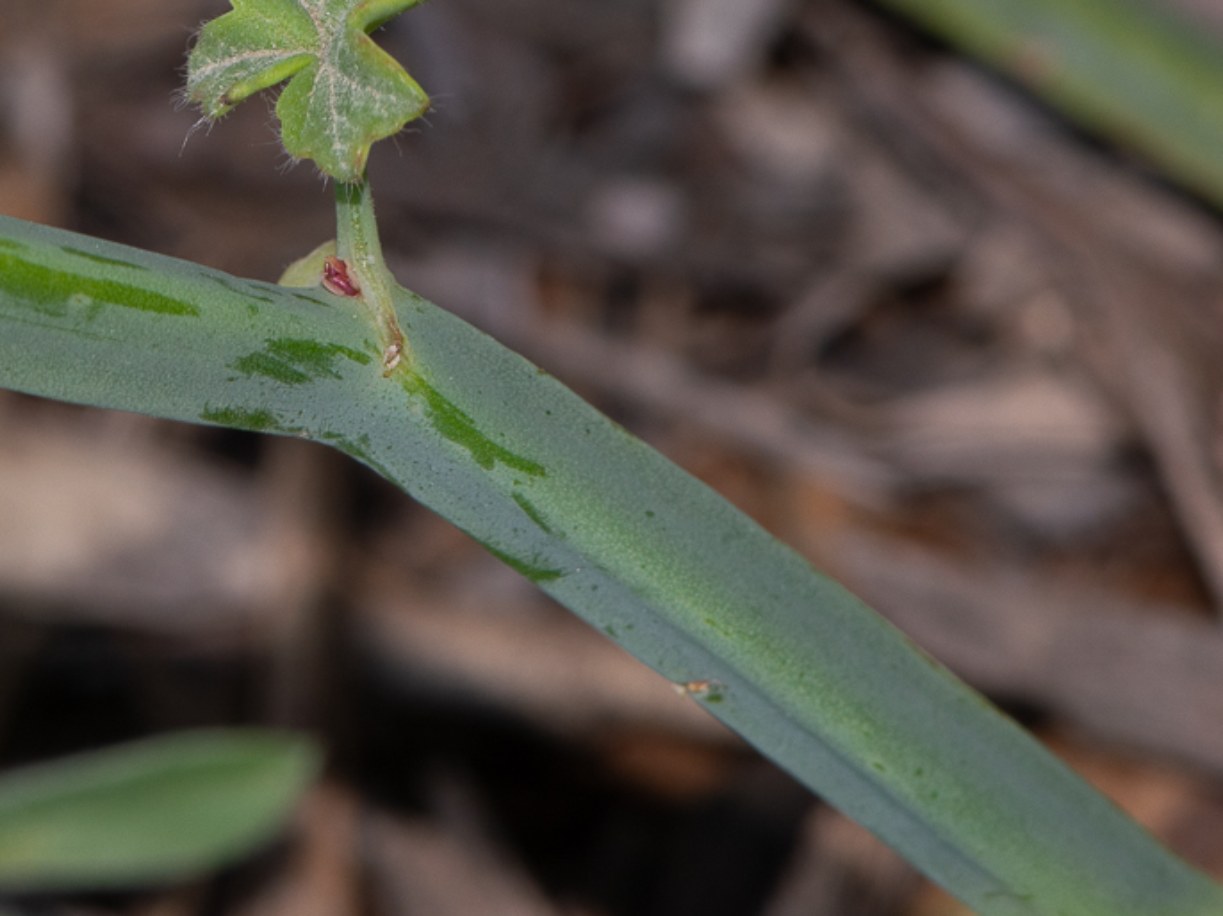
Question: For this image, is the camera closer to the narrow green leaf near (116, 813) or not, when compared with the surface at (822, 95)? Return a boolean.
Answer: true

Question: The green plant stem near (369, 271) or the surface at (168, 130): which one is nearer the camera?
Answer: the green plant stem near (369, 271)

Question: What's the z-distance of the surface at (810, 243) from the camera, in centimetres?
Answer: 29.5 cm

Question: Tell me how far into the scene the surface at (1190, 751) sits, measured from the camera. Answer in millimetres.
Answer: 255 mm

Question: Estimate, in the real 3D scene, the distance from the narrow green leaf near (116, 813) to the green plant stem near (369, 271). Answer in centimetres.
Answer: 10.5 cm

